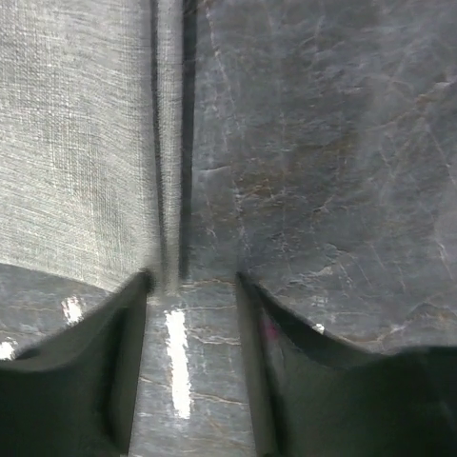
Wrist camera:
Is the cloth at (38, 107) less than 2.4 inches from where the fingers end? Answer yes or no. -> no
